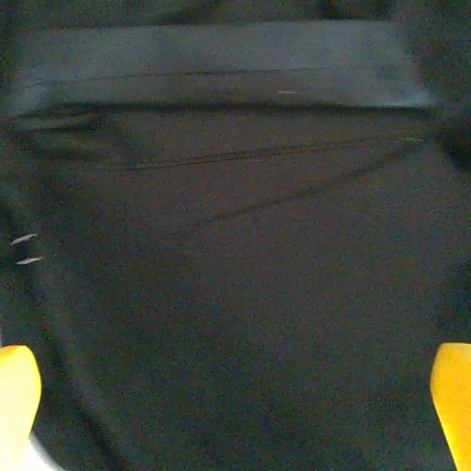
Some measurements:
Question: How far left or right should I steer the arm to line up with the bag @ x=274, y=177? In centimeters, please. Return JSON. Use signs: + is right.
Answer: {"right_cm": 2.2}

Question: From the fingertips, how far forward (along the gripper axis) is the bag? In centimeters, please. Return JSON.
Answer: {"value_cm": 14.6}

